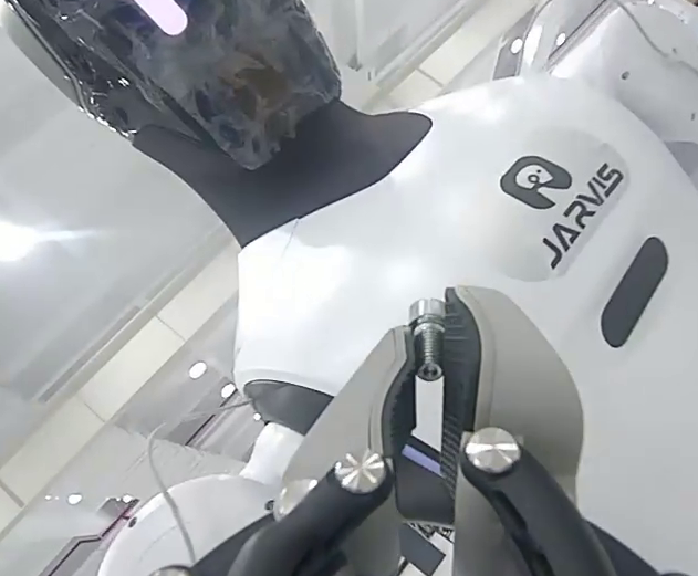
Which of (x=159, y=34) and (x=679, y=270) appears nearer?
(x=679, y=270)

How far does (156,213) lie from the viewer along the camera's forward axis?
447.2 centimetres

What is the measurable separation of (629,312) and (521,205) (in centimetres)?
7.9

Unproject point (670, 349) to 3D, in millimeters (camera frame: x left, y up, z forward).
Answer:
(-174, -32, 261)

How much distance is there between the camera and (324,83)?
0.352 m

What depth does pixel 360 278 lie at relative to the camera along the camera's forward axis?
27.8cm

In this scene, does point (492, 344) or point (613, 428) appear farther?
point (613, 428)

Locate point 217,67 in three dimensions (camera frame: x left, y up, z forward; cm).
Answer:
(7.2, 12.8, 32.1)

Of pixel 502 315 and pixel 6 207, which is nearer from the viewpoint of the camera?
pixel 502 315

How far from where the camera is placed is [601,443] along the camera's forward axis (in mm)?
239

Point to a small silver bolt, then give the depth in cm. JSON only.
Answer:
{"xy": [429, 342], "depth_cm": 12.1}

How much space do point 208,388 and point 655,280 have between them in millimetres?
5357

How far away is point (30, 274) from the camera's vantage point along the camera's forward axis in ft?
13.412

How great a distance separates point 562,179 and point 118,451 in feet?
17.501

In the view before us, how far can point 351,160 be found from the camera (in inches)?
12.85

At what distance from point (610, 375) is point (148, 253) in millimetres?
4799

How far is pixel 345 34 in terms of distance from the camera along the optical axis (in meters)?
4.656

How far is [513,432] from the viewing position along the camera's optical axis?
0.095 meters
